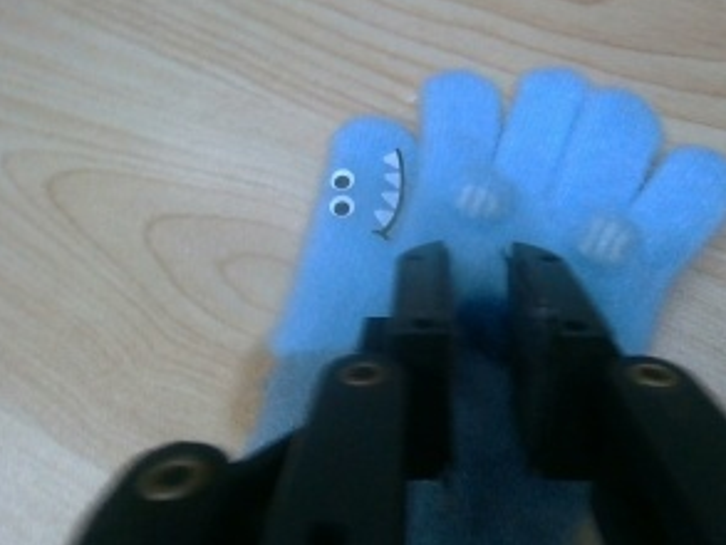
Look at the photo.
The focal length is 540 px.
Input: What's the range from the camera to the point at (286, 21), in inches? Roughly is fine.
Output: Looks like 6 in.
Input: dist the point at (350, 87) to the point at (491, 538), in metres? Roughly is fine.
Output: Approximately 0.11 m.
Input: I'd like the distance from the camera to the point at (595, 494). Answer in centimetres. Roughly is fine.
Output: Depth: 7 cm.
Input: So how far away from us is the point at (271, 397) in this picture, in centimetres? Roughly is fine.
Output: Maybe 10 cm.
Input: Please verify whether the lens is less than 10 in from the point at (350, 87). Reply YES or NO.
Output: YES
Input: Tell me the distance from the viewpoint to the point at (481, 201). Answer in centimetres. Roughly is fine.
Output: That's 10 cm.
